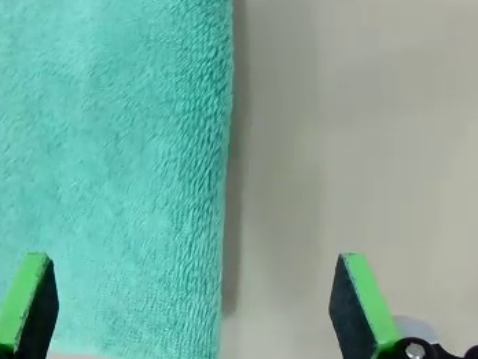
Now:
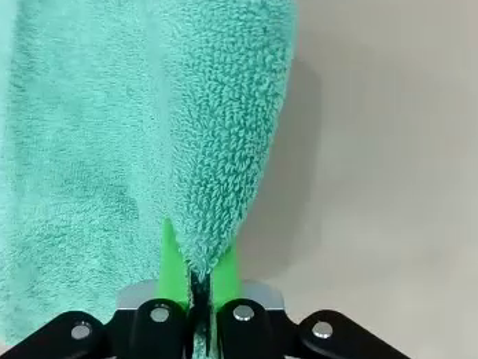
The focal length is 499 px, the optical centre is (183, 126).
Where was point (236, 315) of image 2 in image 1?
on the gripper
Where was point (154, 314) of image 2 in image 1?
on the gripper
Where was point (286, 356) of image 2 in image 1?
on the gripper
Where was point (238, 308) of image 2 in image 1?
on the gripper
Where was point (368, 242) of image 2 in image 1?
out of view
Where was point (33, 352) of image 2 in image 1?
on the gripper
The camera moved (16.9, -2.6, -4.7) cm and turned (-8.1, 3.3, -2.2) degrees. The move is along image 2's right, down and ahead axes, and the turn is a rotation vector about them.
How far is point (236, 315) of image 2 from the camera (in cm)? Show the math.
In image 1: it moves with the camera, so can't triangulate
Depth ≈ 10.1 cm
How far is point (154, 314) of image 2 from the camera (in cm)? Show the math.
In image 1: it moves with the camera, so can't triangulate
Depth ≈ 10.3 cm
